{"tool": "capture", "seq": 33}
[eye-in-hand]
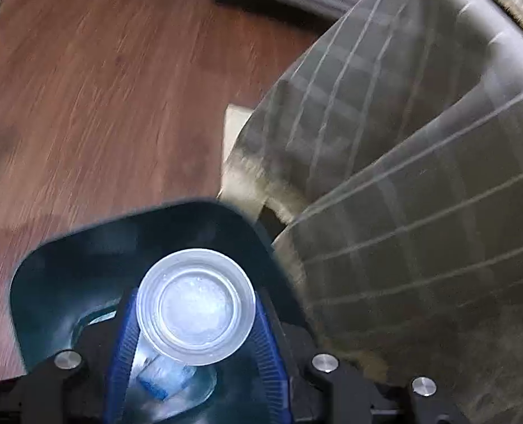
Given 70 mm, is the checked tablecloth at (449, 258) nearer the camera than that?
Nope.
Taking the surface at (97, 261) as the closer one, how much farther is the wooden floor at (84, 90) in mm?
About 346 mm.
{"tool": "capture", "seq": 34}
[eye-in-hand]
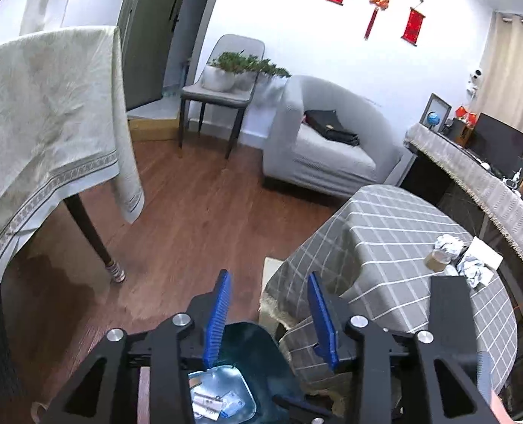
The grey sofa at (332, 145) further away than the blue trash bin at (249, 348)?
Yep.
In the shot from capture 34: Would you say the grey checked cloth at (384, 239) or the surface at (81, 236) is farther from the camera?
The surface at (81, 236) is farther.
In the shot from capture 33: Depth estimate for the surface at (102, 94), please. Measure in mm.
Estimated at 669 mm.
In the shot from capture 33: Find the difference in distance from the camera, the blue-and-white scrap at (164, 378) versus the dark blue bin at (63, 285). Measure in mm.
Something like 142 mm.
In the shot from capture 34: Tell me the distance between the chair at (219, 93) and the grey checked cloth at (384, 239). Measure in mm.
About 1228 mm.
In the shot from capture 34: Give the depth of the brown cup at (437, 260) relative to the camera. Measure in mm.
266 mm, roughly.
